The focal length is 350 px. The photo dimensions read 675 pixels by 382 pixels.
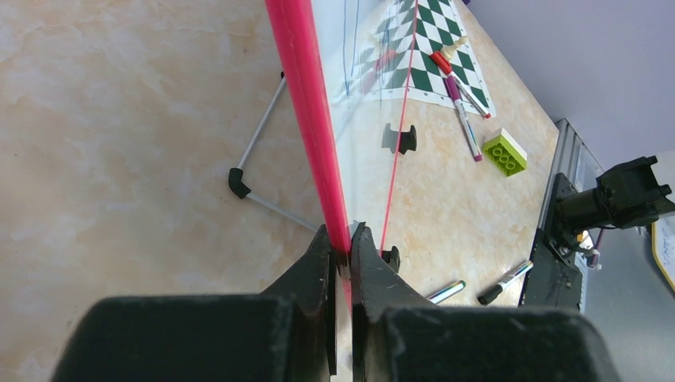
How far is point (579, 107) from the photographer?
0.762 m

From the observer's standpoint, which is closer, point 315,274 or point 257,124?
point 315,274

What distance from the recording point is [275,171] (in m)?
0.306

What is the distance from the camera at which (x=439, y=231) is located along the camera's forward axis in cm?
40.3

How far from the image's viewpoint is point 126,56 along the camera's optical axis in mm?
267

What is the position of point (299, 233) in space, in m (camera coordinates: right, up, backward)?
(-0.038, -0.037, -0.298)

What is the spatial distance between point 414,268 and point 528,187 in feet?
1.076

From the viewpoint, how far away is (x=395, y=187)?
387mm

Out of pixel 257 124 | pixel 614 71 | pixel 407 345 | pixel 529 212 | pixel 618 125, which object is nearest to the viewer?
pixel 407 345

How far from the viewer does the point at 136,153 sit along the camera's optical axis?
0.808 ft

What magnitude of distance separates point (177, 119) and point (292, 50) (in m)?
0.235

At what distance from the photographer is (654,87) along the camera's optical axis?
0.673 metres

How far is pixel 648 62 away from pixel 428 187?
1.927 ft

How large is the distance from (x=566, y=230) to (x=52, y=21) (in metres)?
0.690

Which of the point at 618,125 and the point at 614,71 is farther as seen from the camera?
the point at 618,125

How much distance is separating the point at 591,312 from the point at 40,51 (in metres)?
0.733

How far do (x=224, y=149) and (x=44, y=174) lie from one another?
0.118 metres

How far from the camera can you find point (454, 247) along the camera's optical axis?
0.410 meters

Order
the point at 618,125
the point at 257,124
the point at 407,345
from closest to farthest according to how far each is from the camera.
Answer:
the point at 407,345
the point at 257,124
the point at 618,125

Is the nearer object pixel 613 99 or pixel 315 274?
pixel 315 274

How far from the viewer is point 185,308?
0.041 metres

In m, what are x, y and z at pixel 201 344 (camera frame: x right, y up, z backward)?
(-0.016, -0.018, -0.039)

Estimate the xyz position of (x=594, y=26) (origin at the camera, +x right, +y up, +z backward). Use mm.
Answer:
(489, 320, -661)
